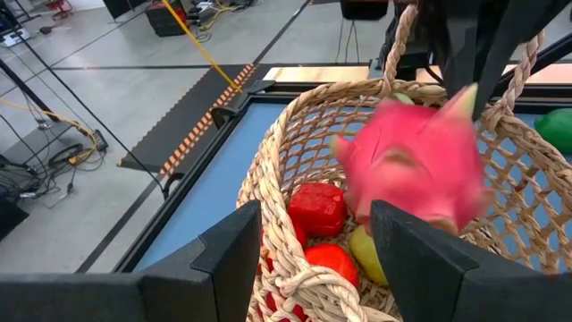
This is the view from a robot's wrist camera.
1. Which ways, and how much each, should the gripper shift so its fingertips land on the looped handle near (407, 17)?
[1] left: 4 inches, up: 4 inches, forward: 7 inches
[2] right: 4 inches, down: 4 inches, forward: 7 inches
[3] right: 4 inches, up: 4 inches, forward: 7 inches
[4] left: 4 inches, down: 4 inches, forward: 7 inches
3
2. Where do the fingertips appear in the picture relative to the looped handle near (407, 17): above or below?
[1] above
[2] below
2
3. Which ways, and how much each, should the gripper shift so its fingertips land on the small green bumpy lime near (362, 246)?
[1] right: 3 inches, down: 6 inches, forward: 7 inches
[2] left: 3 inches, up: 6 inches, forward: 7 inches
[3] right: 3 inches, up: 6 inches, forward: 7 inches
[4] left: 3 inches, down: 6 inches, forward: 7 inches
1
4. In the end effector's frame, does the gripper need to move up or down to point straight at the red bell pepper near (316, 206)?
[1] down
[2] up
1
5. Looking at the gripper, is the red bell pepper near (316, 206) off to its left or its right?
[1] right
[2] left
1
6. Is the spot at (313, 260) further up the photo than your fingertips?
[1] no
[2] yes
1
